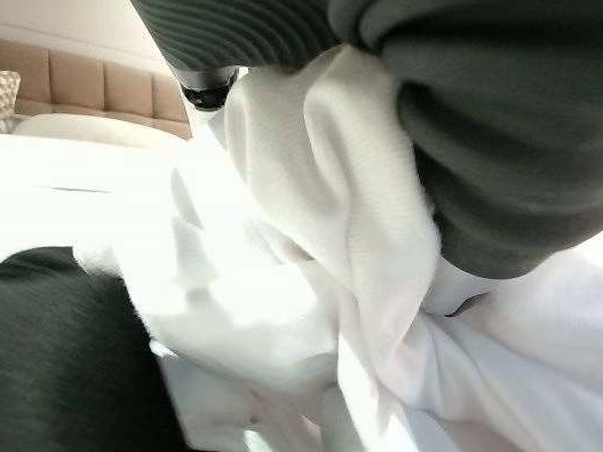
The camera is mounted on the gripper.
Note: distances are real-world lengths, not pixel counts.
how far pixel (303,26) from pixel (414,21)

Approximately 26 millimetres

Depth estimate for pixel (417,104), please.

Approximately 62 millimetres

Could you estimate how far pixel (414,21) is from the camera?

Approximately 56 millimetres

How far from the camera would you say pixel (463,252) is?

Approximately 69 millimetres

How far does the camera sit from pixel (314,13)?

Approximately 71 millimetres

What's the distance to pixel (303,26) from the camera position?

Approximately 74 millimetres

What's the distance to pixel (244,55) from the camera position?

Approximately 84 millimetres

